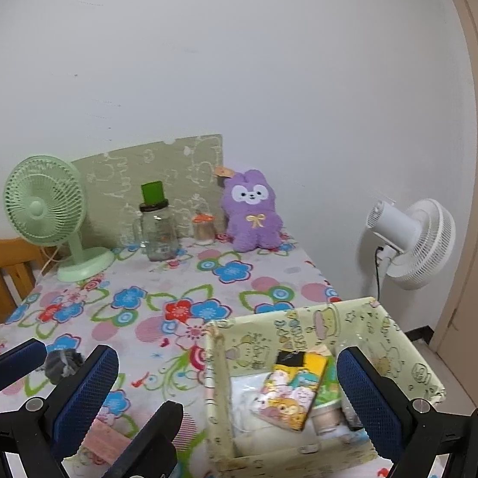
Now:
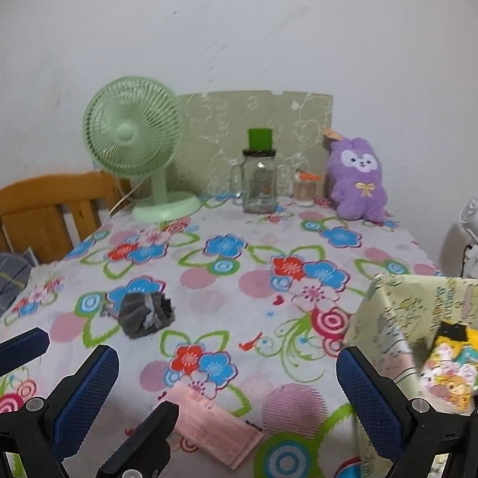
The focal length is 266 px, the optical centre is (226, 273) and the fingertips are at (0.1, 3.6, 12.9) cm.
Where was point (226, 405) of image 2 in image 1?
[120, 429]
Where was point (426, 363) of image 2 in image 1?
[261, 388]
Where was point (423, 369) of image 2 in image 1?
[257, 394]
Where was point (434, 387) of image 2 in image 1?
[266, 409]
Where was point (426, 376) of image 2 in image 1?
[260, 400]
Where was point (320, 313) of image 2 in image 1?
[198, 349]
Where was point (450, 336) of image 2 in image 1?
[287, 363]
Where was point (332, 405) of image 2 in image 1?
[200, 425]
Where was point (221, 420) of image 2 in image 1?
[116, 440]
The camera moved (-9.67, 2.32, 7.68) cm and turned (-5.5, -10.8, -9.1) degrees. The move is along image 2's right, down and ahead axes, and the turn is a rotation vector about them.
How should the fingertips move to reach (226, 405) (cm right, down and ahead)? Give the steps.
Match in image 1: (120, 429)
Lens distortion: too large to triangulate
Estimated depth ≈ 21.4 cm
Right of the camera ≈ -0.1 cm
Down from the camera ≈ 11.7 cm
Offset = (right, down, depth) − fingertips = (-0.1, 11.7, 21.4) − (0.1, 3.6, 12.9) = (-0.2, 8.1, 8.5) cm
Between the fingers? no
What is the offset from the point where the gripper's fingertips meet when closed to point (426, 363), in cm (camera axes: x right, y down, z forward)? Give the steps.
Match in image 1: (261, 388)
Lens distortion: too large to triangulate
Estimated depth ≈ 15.5 cm
Right of the camera ≈ 15.6 cm
Down from the camera ≈ 7.1 cm
Offset = (right, down, depth) − fingertips = (15.6, 7.1, 15.5) − (0.1, 3.6, 12.9) = (15.5, 3.5, 2.6) cm
Between the fingers? no
